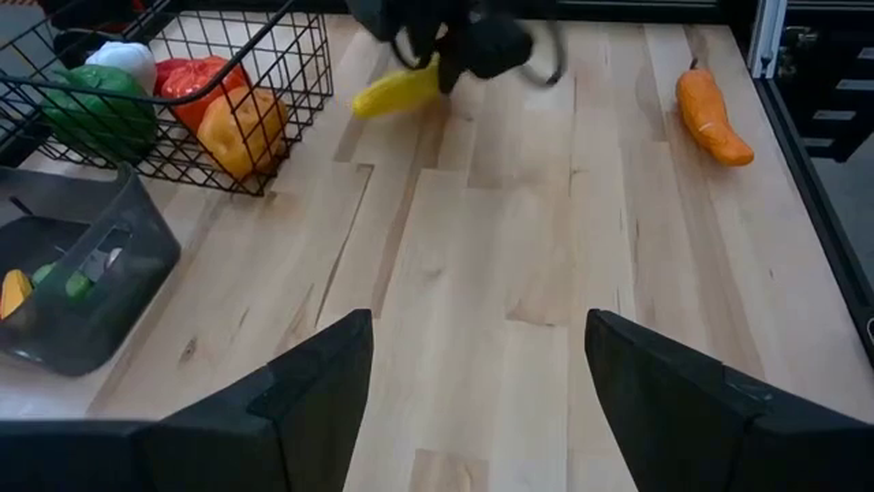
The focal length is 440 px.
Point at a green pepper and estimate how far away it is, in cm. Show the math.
Location: (104, 125)
Edges: (92, 155), (107, 66)
Size in pixels = √((107 - 92)² + (155 - 66)²) = 90 px
Actual size ≈ 8.2 cm
Distance from the camera = focal length · actual size / size in pixels = 440 · 8.2 / 90 = 40.1 cm
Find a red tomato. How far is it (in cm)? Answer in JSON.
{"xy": [193, 75], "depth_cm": 40.9}
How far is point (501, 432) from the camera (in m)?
0.265
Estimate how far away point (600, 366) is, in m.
0.098
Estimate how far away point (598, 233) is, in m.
0.350
